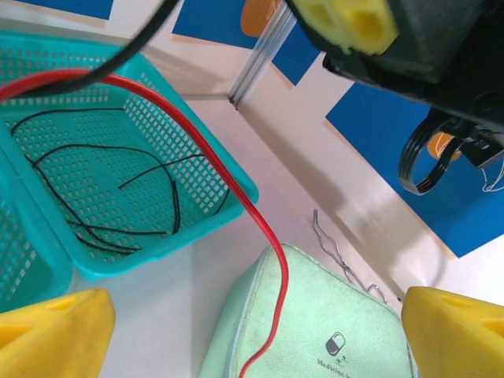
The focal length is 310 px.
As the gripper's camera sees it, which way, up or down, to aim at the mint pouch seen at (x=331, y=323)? Down.
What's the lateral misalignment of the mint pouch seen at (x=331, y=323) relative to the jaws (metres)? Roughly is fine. Right 0.10 metres.
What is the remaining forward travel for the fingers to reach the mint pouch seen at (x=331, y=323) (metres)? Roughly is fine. About 0.21 metres.
